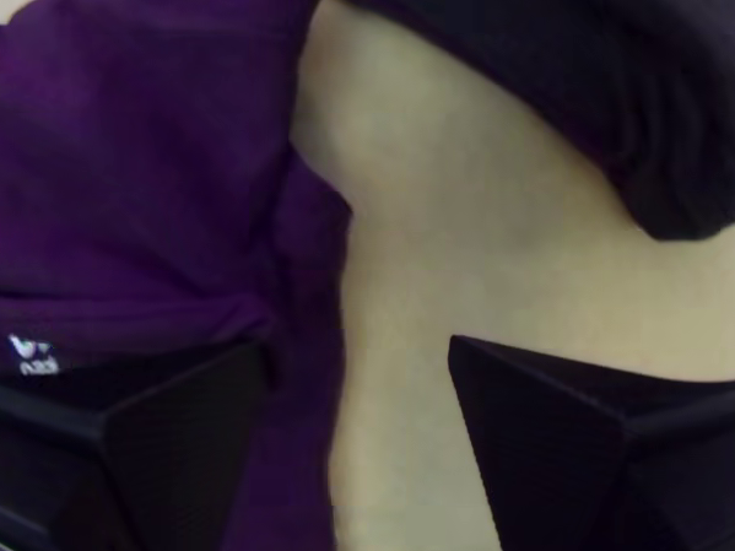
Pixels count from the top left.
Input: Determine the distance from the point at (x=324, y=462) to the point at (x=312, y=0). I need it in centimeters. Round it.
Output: Straight line: 18cm.
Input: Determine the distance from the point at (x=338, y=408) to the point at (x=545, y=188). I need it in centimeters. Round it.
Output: Straight line: 13cm.
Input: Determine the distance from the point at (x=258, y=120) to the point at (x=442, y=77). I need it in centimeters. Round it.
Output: Straight line: 8cm.
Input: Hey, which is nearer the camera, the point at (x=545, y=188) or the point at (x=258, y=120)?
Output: The point at (x=258, y=120) is nearer.
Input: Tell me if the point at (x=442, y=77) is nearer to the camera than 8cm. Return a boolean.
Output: False
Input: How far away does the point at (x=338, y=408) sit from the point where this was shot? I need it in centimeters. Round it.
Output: The depth is 16cm.
